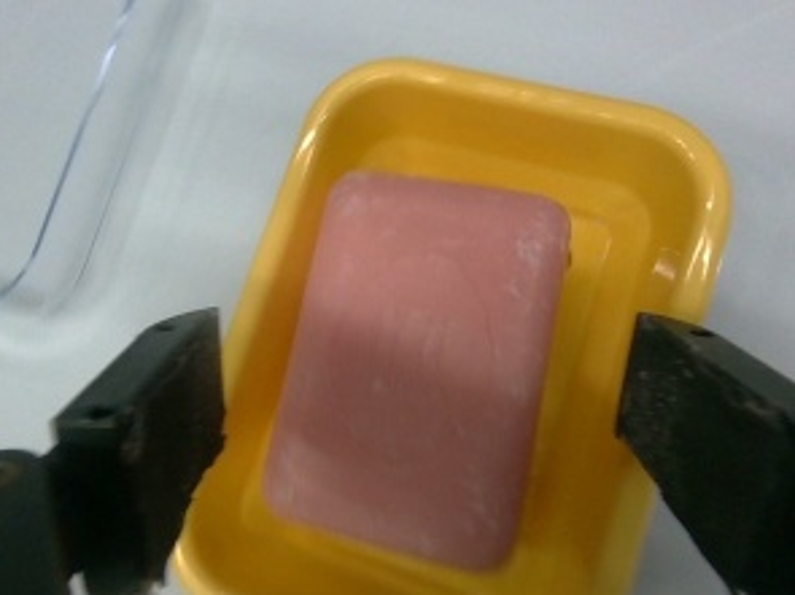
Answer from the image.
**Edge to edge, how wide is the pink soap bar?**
0.050 m

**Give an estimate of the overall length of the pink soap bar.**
0.074 m

